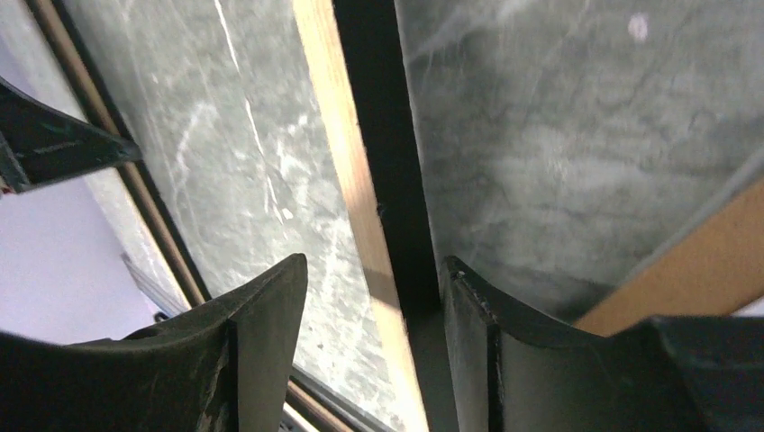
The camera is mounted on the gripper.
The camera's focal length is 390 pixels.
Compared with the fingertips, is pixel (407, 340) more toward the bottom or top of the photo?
bottom
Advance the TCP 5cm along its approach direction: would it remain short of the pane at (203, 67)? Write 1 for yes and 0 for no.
1
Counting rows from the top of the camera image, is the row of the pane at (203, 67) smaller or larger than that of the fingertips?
smaller
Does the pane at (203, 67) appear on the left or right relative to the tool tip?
left
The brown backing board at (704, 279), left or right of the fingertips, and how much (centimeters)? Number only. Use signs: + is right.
8.0
